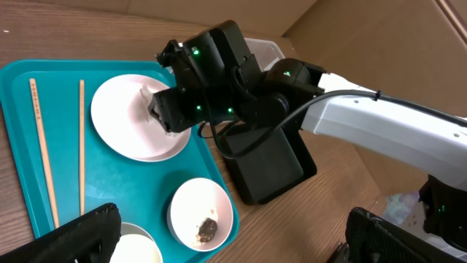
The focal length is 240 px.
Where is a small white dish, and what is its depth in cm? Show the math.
Position in the image: (200, 201)
Edges: (186, 246), (216, 184)
Apparent size = √((216 - 186)² + (246 - 184)²) = 69 px
Actual size ≈ 11.7 cm
Distance = focal length · actual size / apparent size = 240 · 11.7 / 69 = 40.7 cm
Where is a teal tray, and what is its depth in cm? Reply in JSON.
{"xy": [133, 183], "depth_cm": 40.2}
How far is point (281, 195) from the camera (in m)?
0.596
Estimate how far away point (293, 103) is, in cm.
26.5
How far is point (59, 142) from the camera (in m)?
0.364
